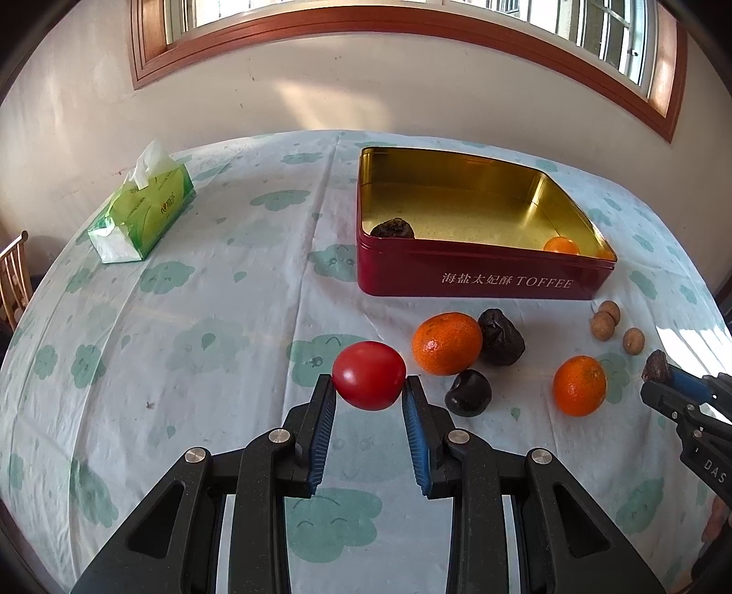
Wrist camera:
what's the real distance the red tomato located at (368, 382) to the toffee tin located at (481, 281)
around 13.0 centimeters
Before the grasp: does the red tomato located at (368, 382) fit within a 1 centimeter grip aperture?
no
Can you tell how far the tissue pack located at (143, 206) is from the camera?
around 21.9 centimeters
